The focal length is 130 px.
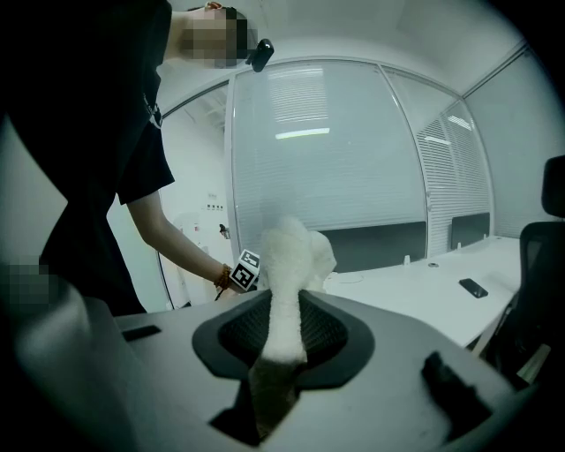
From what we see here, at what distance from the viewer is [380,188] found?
0.646 metres

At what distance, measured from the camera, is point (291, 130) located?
0.718 m

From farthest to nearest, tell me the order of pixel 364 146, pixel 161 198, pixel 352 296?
pixel 161 198, pixel 364 146, pixel 352 296

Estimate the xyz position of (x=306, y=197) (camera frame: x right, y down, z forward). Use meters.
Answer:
(0.127, -0.155, 0.734)

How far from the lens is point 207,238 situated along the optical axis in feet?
7.648

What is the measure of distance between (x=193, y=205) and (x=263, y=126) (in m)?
1.987

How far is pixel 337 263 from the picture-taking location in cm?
68.9

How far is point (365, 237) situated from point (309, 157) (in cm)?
54.8

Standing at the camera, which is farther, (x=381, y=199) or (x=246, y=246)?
(x=246, y=246)

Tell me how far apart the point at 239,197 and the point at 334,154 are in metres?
0.624

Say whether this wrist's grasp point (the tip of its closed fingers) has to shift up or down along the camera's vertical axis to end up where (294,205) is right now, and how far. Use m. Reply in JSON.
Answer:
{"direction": "up", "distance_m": 0.164}

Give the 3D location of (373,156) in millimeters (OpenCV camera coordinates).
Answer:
(519, -394, 637)

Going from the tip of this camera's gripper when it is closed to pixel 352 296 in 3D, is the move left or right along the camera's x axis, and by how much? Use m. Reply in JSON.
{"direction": "right", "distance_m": 0.288}

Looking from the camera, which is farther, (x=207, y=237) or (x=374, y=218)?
(x=207, y=237)

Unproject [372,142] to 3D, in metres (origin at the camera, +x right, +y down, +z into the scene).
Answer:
(0.519, -0.486, 0.630)

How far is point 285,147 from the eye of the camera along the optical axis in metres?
0.735

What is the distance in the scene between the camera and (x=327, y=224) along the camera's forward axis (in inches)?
28.45

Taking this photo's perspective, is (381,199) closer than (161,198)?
Yes

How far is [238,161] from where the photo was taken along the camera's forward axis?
79.9cm

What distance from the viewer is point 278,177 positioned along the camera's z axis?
2.482ft

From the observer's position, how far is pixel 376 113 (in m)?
0.599

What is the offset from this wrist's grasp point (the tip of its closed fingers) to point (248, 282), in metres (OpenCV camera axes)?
(-0.084, 0.095, 0.210)

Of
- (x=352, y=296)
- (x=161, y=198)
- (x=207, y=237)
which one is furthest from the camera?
(x=207, y=237)

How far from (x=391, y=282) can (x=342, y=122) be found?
0.916 meters

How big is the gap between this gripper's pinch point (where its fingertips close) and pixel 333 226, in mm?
674

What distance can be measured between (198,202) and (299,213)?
221.6 centimetres

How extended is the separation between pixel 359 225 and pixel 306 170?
0.430 meters
